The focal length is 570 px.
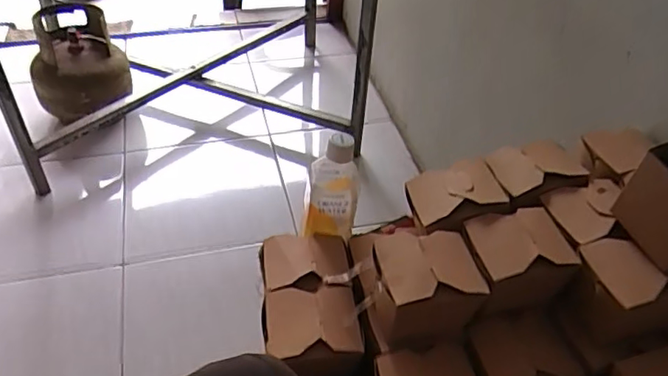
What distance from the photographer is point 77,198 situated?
5.430 feet

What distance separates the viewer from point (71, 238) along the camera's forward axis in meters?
1.376

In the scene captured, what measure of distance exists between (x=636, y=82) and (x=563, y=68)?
0.210 m

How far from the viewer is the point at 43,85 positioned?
1.565 metres

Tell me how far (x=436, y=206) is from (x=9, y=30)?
1.994 metres

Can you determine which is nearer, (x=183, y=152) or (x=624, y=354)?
(x=624, y=354)

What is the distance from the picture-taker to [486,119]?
1556 mm

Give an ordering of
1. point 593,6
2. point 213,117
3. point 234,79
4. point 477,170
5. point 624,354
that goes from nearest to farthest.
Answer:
point 624,354
point 477,170
point 593,6
point 213,117
point 234,79

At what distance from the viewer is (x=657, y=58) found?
1420mm

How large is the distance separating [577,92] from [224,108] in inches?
39.74

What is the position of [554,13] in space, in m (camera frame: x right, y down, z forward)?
(0.507, -0.402, 1.315)

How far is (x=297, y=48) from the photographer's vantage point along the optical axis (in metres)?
1.976

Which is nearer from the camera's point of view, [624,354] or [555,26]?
[624,354]

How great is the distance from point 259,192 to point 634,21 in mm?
1231

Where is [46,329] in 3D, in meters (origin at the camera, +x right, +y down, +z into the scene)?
(-0.607, 0.298, 1.206)

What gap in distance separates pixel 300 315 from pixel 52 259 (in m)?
0.921

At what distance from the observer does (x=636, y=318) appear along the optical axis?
562 mm

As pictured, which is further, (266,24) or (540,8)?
(266,24)

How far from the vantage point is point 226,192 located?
2003 millimetres

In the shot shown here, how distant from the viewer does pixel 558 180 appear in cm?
65.2

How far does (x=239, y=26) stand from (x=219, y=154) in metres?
0.608

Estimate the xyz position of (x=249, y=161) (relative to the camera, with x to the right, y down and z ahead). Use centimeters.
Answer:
(-27.0, -8.4, 182.6)

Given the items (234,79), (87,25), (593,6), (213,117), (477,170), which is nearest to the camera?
(477,170)
